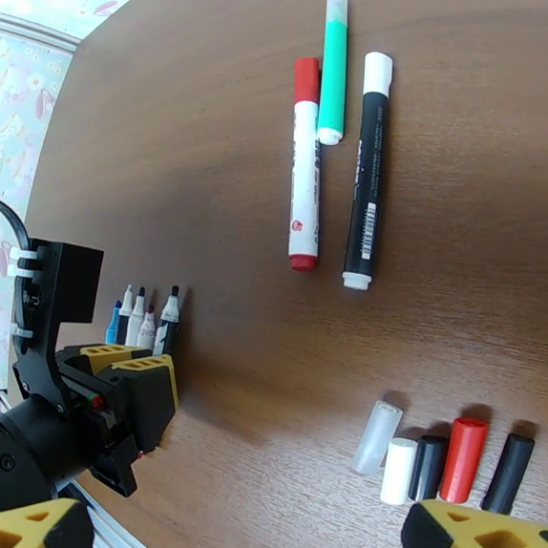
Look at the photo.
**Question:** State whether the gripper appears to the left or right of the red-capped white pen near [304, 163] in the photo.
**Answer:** left

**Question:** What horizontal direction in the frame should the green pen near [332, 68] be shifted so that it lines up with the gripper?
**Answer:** left

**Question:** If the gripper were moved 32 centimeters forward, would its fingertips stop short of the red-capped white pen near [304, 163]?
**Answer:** nope

